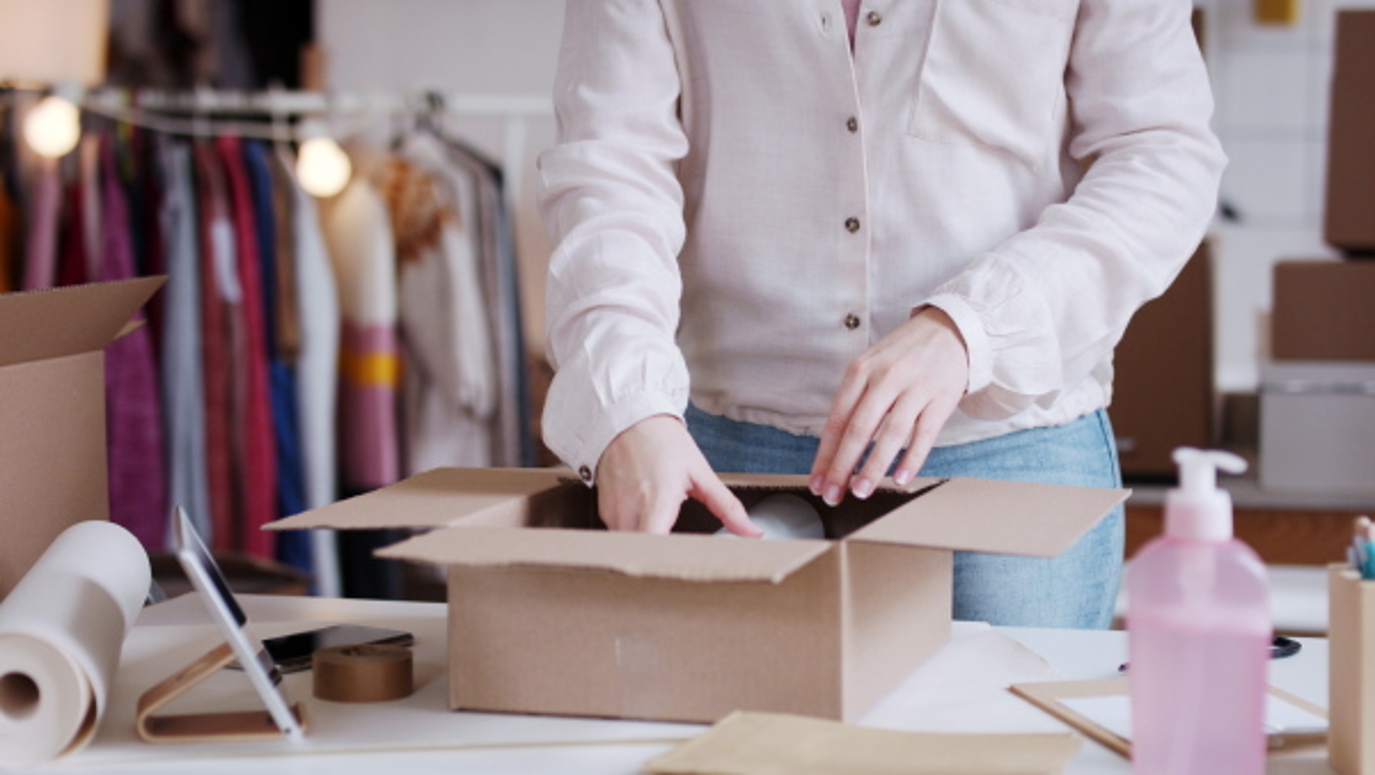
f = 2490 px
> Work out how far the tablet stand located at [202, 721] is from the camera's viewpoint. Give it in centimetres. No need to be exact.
186 centimetres
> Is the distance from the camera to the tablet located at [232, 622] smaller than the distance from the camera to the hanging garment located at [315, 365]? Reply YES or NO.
YES
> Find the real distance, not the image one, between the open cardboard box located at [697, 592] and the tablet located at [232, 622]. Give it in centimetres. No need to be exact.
34 centimetres
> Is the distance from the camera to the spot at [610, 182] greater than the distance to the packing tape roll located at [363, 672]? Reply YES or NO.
YES
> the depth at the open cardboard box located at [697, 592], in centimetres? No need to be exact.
183 centimetres
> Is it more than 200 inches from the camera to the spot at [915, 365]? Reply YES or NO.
NO
